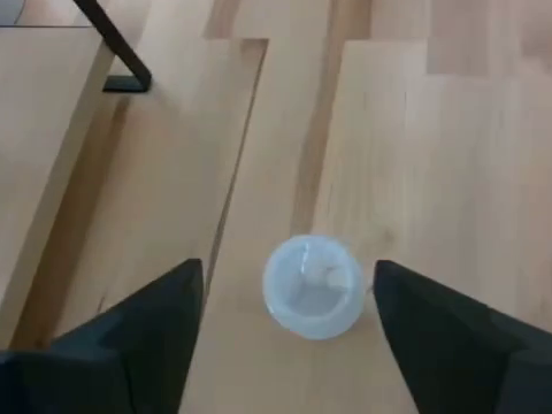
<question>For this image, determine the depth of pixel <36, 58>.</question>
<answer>18.8 cm</answer>
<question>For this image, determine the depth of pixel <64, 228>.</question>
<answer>20.6 cm</answer>
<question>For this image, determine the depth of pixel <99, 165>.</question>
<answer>21.5 cm</answer>
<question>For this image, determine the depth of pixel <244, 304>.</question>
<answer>17.8 cm</answer>
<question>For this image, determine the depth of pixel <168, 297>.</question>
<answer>7.8 cm</answer>
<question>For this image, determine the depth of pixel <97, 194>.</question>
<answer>21.0 cm</answer>
